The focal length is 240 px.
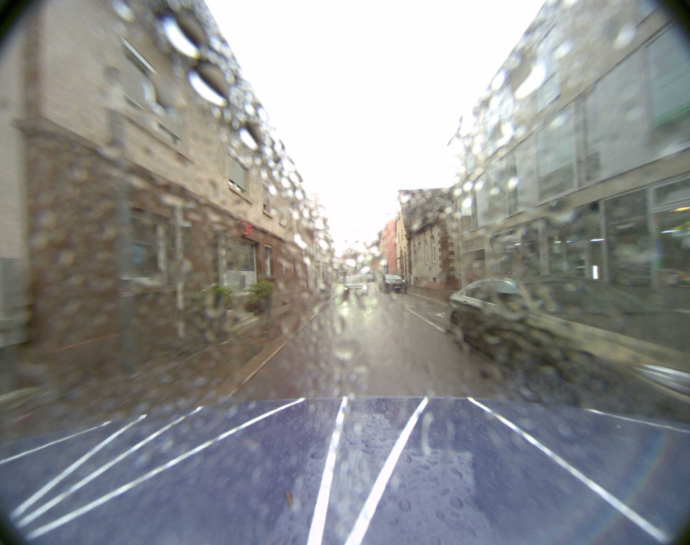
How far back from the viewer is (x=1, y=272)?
2990 millimetres

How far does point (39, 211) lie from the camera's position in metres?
3.02

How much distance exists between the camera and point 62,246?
3232 mm

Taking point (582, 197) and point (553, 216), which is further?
point (553, 216)

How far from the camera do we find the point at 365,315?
32.6 ft

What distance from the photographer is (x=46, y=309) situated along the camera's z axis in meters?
3.04

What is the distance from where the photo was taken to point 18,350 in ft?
9.75

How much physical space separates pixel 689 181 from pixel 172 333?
10704 mm

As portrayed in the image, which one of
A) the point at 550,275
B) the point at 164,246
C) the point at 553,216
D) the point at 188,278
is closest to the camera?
the point at 164,246

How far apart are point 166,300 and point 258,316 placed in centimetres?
348

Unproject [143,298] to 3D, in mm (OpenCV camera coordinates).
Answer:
(-3591, 405, 4285)

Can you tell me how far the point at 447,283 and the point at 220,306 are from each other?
16.6 meters

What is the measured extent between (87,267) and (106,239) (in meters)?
0.52

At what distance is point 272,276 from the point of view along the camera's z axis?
37.5ft

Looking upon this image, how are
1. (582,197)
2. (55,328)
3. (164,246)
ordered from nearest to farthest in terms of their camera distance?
(55,328)
(164,246)
(582,197)

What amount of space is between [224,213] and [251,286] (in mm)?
3224

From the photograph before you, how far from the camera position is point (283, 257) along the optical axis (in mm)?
13526

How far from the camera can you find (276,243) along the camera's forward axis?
12.1m

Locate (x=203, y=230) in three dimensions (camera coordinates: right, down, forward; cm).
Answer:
(-366, -113, 621)

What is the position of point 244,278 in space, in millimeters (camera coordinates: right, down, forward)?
(-3758, 127, 8963)

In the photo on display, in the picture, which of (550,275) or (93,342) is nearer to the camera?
(93,342)

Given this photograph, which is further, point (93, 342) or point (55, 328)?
point (93, 342)

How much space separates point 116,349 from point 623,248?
10.5 metres
